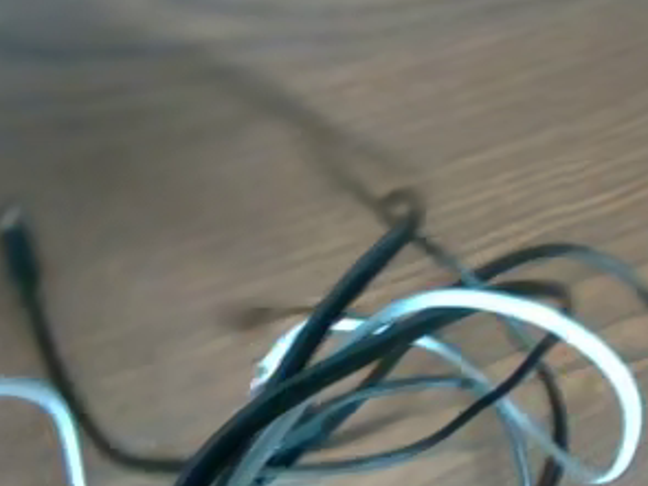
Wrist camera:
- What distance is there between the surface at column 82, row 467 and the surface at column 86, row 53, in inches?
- 7 inches
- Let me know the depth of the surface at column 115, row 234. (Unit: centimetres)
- 30 centimetres
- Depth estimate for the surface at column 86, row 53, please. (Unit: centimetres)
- 32 centimetres
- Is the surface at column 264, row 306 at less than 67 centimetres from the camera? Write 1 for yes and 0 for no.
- 1
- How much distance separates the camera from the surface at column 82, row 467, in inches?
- 11 inches
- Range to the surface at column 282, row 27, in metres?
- 0.34 metres
